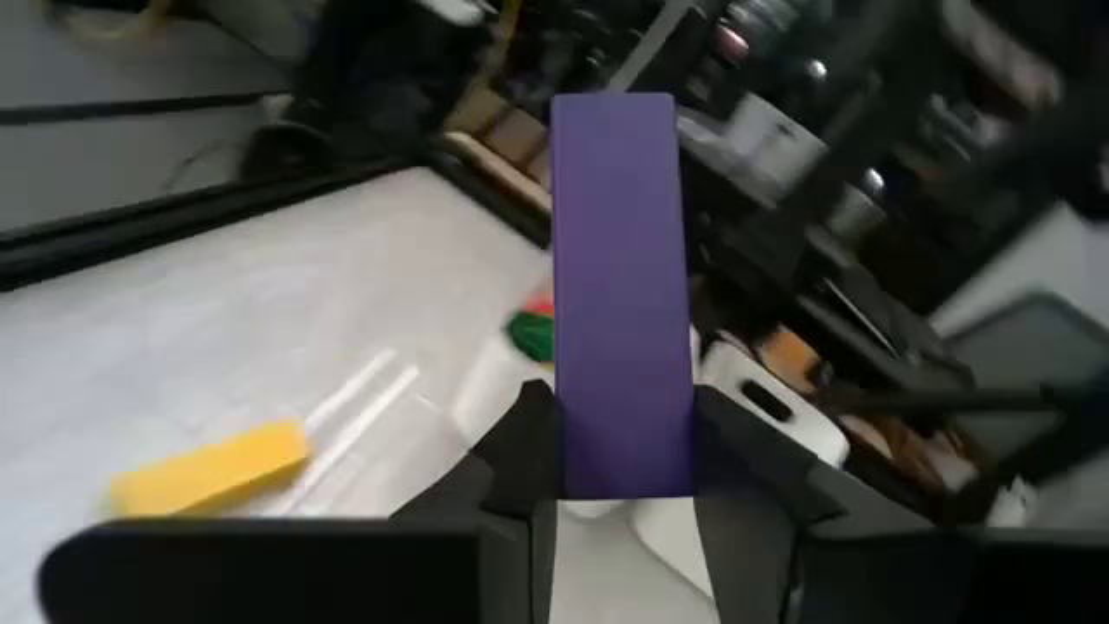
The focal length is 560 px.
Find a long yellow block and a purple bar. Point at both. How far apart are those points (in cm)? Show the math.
Long yellow block: pixel (201, 482), depth ≈ 23.3 cm
Purple bar: pixel (621, 295), depth ≈ 9.8 cm
Gap across the image ≈ 17.6 cm
Depth gap = 23.3 − 9.8 = 13.5 cm
Straight-line distance = √(gap across the image² + depth gap²) = √(17.6² + 13.5²) = 22.2 cm
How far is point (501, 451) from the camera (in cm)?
7.7
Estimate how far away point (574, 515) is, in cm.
35.7
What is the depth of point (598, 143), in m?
0.102
